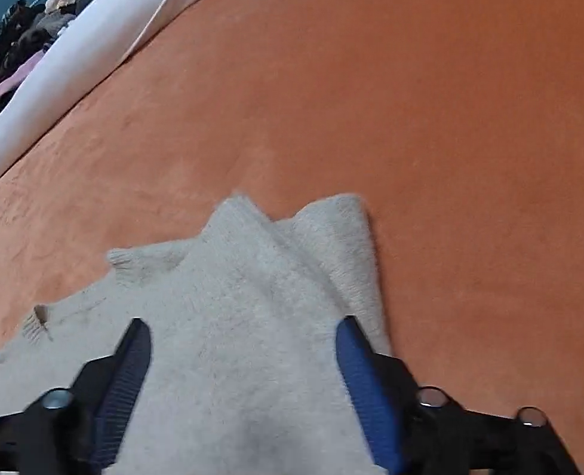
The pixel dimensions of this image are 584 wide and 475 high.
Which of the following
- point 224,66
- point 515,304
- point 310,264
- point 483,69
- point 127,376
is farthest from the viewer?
point 224,66

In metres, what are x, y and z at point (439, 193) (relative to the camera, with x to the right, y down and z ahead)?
(0.097, -0.028, 0.229)

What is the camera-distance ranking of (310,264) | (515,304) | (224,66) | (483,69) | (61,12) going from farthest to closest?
(61,12) → (224,66) → (483,69) → (310,264) → (515,304)

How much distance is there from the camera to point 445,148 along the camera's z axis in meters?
0.24

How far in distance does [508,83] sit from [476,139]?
0.07 metres

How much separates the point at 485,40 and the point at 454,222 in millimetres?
210

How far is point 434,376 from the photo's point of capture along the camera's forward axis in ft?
0.57

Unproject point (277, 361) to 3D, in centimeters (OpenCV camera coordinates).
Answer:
(-0.7, 7.0, 20.3)

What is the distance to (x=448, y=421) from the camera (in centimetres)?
7.2

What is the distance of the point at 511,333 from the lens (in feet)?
0.55

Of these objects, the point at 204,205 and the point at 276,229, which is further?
the point at 204,205

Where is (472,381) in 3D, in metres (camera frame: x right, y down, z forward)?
(0.094, 0.072, 0.163)

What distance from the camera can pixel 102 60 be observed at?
73.5 centimetres

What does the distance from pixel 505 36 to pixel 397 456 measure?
1.206ft

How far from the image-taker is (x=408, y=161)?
0.25 meters

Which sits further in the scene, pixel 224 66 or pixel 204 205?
pixel 224 66

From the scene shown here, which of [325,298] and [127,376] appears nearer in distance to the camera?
[127,376]

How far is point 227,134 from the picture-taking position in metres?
0.37

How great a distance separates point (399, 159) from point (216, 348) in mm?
181

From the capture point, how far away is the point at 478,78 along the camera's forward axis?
265mm

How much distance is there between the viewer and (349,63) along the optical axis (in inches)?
13.70

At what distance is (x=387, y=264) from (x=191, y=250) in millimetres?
151

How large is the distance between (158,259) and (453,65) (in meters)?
0.31
